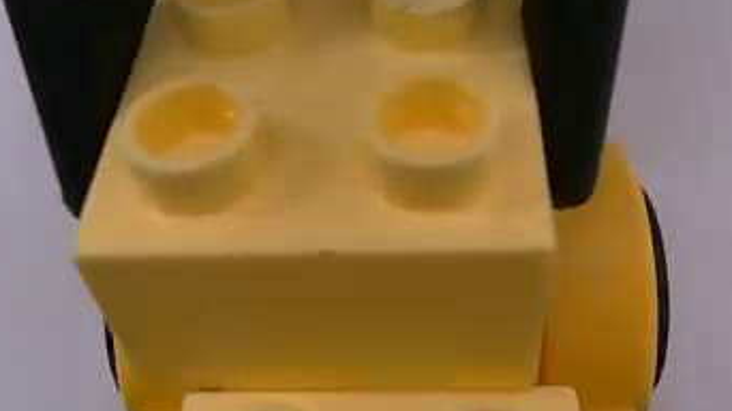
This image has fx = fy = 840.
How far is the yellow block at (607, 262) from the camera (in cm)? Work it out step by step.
True size ≈ 2.7 cm
Opposite edges: (594, 405), (618, 145)
Apparent size = √((618 - 594)² + (405 - 145)²) = 261 px
Distance from the camera = focal length × true size / apparent size = 840 × 2.7 / 261 = 8.7 cm
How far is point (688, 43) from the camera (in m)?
0.151
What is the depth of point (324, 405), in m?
0.069
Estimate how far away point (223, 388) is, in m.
0.072
